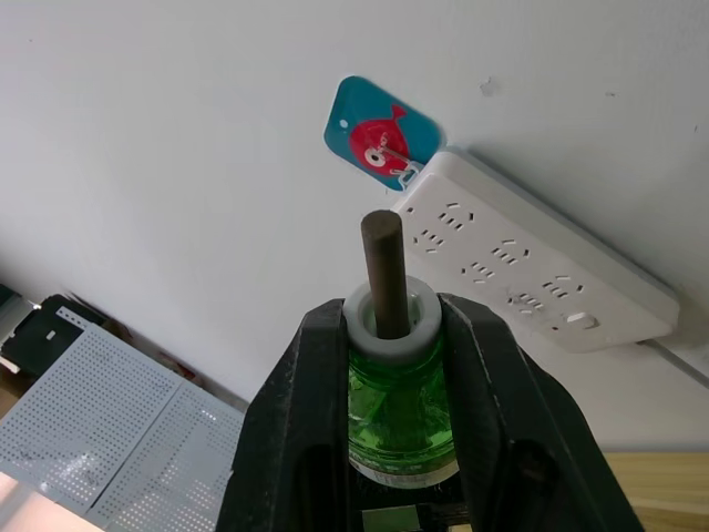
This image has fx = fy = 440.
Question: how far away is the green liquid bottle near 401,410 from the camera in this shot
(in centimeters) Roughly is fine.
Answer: 9 cm.

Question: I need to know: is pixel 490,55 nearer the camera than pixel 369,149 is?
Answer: Yes.

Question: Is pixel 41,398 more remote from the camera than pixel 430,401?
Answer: Yes.

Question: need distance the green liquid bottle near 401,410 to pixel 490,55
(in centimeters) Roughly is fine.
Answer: 16 cm.

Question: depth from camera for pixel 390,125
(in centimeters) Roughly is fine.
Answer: 24 cm.

